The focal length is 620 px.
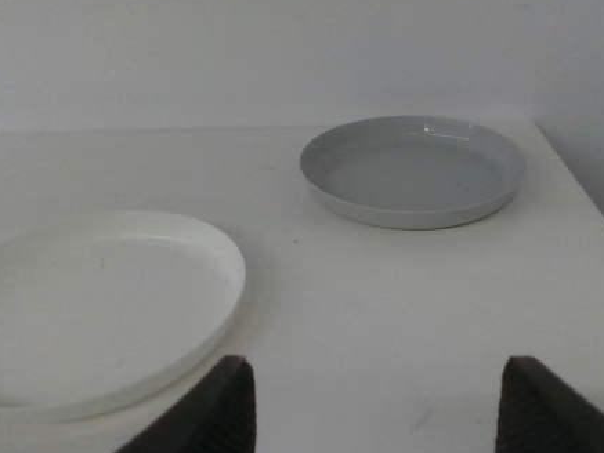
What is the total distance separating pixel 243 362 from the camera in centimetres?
11.2

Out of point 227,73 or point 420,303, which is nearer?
point 420,303

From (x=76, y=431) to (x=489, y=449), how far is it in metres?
0.191

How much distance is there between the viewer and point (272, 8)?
0.579 meters

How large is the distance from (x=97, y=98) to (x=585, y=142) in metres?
0.492

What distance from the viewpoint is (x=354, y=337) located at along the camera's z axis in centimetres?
34.5

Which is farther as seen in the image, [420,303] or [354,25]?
[354,25]

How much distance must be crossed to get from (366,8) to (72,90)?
294 mm

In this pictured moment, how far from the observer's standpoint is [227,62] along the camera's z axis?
60.5 centimetres

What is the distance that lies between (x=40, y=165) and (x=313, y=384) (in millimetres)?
374

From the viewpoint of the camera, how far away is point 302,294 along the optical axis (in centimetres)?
38.2

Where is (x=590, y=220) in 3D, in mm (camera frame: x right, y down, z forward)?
(209, -5, 443)

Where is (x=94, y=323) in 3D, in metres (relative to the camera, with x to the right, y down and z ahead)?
(-0.120, 0.056, 0.369)

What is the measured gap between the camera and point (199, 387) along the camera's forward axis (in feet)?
0.331

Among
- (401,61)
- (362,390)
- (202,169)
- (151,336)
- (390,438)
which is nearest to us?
(390,438)

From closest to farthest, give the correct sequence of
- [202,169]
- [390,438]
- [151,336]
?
1. [390,438]
2. [151,336]
3. [202,169]

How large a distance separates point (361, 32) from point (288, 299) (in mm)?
311

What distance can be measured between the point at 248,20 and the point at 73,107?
195 millimetres

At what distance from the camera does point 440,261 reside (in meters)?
0.406

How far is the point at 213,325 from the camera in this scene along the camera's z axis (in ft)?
1.184

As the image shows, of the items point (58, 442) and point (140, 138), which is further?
point (140, 138)

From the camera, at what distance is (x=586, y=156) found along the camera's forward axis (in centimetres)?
63.6

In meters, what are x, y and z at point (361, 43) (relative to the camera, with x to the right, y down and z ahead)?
(0.056, -0.173, 0.590)
